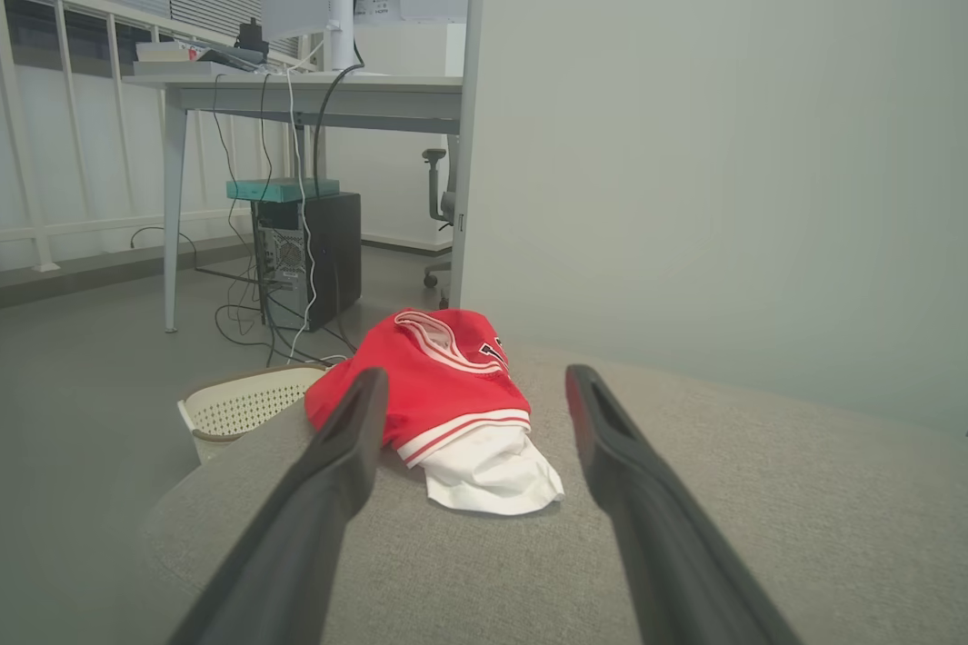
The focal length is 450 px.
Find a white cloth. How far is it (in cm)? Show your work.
Pixel: (490, 475)
Endpoints: (470, 432), (506, 514)
Size in pixels = √((506 - 470)² + (514 - 432)²) = 90 px
Real size ≈ 6.4 cm
Distance from the camera = focal length × real size / size in pixels = 450 × 6.4 / 90 = 32.0 cm
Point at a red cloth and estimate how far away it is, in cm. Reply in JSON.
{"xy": [454, 393], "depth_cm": 39.2}
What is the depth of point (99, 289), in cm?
194.8
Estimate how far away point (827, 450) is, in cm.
40.9
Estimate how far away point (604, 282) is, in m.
0.869
